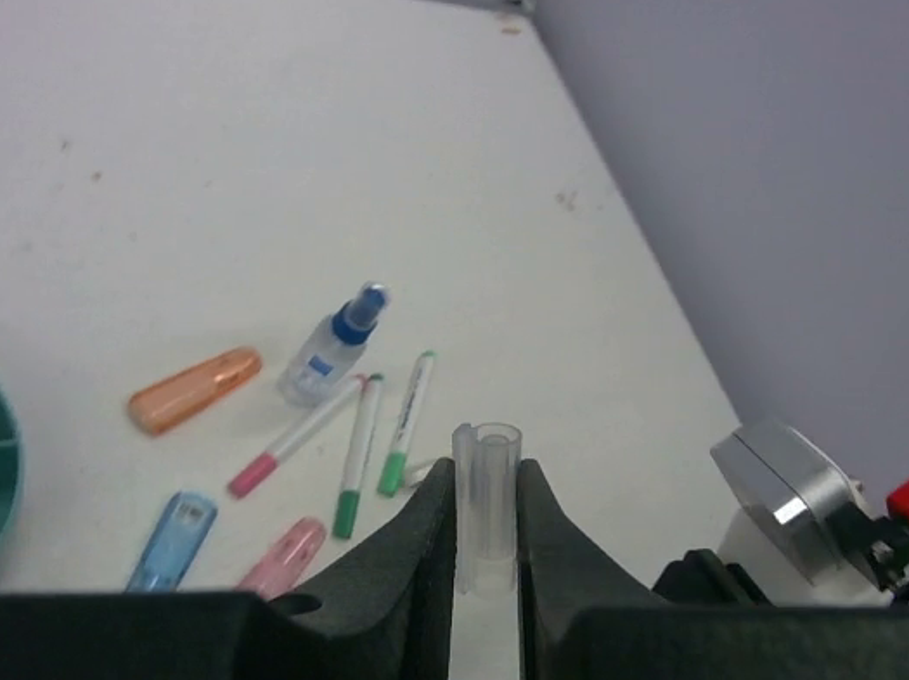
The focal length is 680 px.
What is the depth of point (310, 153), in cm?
55.0
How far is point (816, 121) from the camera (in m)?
0.66
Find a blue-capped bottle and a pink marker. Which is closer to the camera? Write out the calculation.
Blue-capped bottle: pixel (333, 346), depth ≈ 39.7 cm
Pink marker: pixel (314, 421), depth ≈ 45.5 cm
Compare the depths: 39.7 < 45.5
Closer: blue-capped bottle
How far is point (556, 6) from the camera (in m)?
0.85
